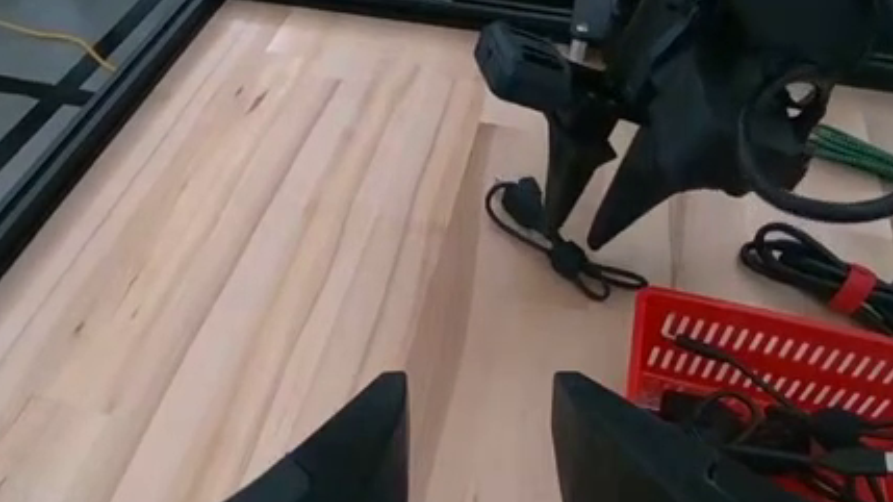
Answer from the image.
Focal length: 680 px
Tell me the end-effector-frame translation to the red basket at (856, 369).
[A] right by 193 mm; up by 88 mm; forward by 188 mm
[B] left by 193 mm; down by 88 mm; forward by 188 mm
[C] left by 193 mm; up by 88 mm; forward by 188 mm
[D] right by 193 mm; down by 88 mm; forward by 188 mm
D
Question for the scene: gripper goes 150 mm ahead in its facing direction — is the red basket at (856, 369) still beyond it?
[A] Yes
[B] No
A
